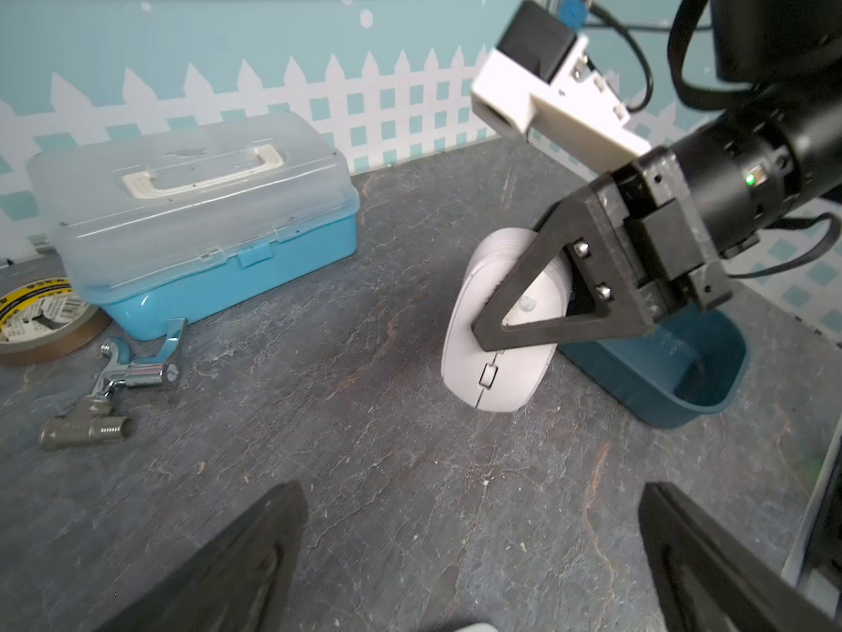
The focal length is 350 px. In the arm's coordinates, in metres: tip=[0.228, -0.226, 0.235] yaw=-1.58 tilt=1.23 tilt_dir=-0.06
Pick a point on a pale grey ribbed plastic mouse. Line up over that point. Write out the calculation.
Pale grey ribbed plastic mouse: pixel (494, 377)
Spot straight below the gripper: (428, 606)
Error right in the picture ≈ 0.023 m
Error up in the picture ≈ 0.078 m
Picture right, in the arm's axes = (cos(yaw), sin(yaw)) = (cos(-1.58), sin(-1.58)) = (-0.009, -1.000)
Picture up, in the arm's axes = (-sin(yaw), cos(yaw)) = (1.000, -0.009)
Move = error right * picture right + error up * picture up = 0.023 * (-0.009, -1.000) + 0.078 * (1.000, -0.009) = (0.078, -0.024) m
New position = tip + move = (0.228, -0.226) + (0.078, -0.024) = (0.306, -0.250) m
Distance to move = sqrt(0.078^2 + (-0.024)^2) = 0.082 m
Lined up already (within 0.02 m)? 0.082 >= 0.02, so no
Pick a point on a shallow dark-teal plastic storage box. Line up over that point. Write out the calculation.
Shallow dark-teal plastic storage box: pixel (682, 404)
Spot straight below the gripper: (428, 606)
Error right in the picture ≈ 0.219 m
Error up in the picture ≈ 0.131 m
Picture right, in the arm's axes = (cos(yaw), sin(yaw)) = (cos(-1.58), sin(-1.58)) = (-0.009, -1.000)
Picture up, in the arm's axes = (-sin(yaw), cos(yaw)) = (1.000, -0.009)
Move = error right * picture right + error up * picture up = 0.219 * (-0.009, -1.000) + 0.131 * (1.000, -0.009) = (0.129, -0.220) m
New position = tip + move = (0.228, -0.226) + (0.129, -0.220) = (0.357, -0.446) m
Distance to move = sqrt(0.129^2 + (-0.220)^2) = 0.255 m
Lined up already (within 0.02 m)? 0.255 >= 0.02, so no
